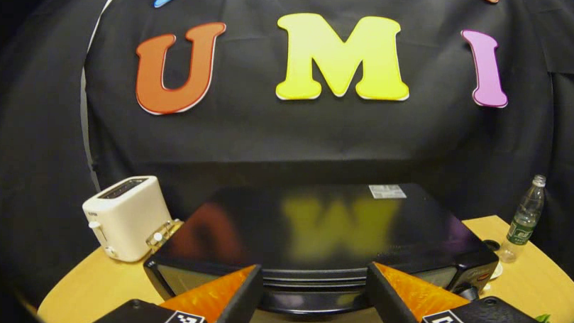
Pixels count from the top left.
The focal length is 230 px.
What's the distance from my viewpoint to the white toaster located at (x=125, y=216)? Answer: 13.6 in or so.
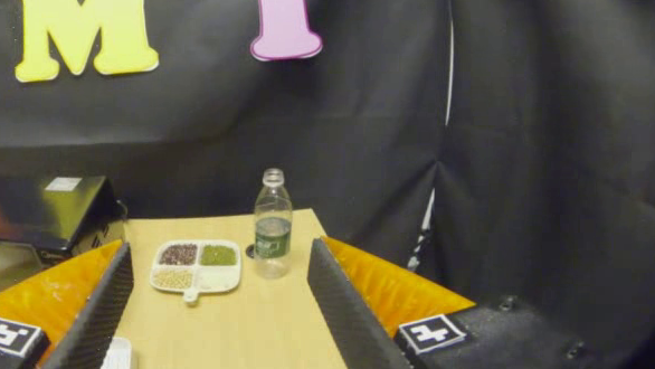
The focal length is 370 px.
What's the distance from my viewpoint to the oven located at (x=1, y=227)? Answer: 12.8 in or so.
